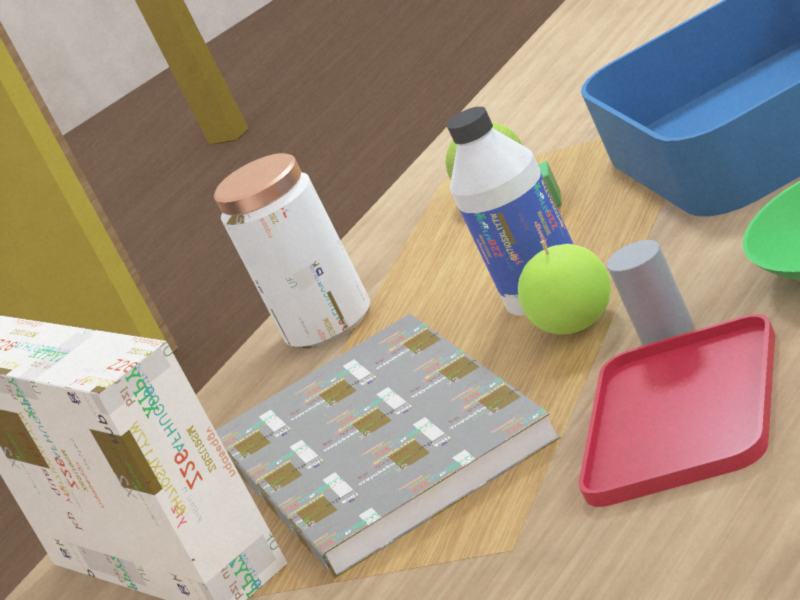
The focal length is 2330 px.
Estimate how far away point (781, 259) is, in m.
1.54
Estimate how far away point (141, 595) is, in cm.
154.7
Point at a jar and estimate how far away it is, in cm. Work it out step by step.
Location: (292, 251)
Edge pixels: (247, 164), (335, 339)
Apparent span = sqrt((335 - 247)**2 + (339 - 164)**2) = 196 px
Actual span ~ 14.8 cm
Depth = focal length * actual span / apparent span = 2330 * 14.8 / 196 = 175.9 cm
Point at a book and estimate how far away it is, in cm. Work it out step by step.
Location: (382, 441)
Edge pixels: (270, 507), (489, 370)
Apparent span = sqrt((489 - 270)**2 + (507 - 370)**2) = 258 px
Actual span ~ 17.3 cm
Depth = focal length * actual span / apparent span = 2330 * 17.3 / 258 = 156.2 cm
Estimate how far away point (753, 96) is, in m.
1.82
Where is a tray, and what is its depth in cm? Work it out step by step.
Location: (680, 411)
Edge pixels: (587, 435), (771, 384)
Apparent span = sqrt((771 - 587)**2 + (435 - 384)**2) = 191 px
Actual span ~ 12.0 cm
Depth = focal length * actual span / apparent span = 2330 * 12.0 / 191 = 146.4 cm
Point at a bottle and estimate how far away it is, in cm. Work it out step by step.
Location: (502, 201)
Edge pixels: (467, 225), (547, 188)
Apparent span = sqrt((547 - 467)**2 + (225 - 188)**2) = 88 px
Actual span ~ 6.2 cm
Depth = focal length * actual span / apparent span = 2330 * 6.2 / 88 = 164.2 cm
